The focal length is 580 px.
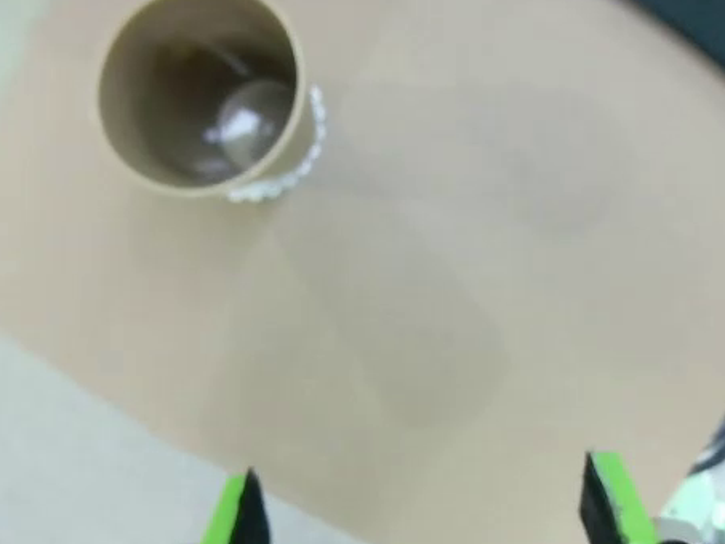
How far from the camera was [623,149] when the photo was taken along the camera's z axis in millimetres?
362

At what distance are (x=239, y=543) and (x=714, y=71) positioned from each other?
42.3cm

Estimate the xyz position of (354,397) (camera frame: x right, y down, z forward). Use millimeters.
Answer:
(-6, 85, 387)

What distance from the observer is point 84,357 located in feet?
1.28

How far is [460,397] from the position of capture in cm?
38.7

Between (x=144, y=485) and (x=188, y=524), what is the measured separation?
53 mm

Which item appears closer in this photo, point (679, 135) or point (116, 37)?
point (116, 37)

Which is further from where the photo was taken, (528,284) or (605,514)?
(528,284)

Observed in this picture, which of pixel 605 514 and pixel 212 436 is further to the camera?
pixel 212 436

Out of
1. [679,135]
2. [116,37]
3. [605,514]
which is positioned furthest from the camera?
[679,135]

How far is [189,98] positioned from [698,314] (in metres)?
0.37

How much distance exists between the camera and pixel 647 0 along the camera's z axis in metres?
0.34

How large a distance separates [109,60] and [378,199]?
200mm

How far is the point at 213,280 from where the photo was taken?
37.9 cm

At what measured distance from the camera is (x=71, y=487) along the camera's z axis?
1.573 ft

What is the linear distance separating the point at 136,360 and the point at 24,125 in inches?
7.54

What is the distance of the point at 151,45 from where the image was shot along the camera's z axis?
23.1cm

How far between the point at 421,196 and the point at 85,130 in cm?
23.6

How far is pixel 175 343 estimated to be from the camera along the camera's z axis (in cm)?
38.5

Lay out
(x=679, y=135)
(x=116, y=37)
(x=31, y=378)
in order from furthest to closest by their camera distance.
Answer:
(x=31, y=378) → (x=679, y=135) → (x=116, y=37)

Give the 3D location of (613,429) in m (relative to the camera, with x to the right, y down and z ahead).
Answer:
(0.184, 0.115, 0.389)

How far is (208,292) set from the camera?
1.245 ft

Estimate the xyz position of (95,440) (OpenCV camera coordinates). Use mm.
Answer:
(-239, 149, 467)
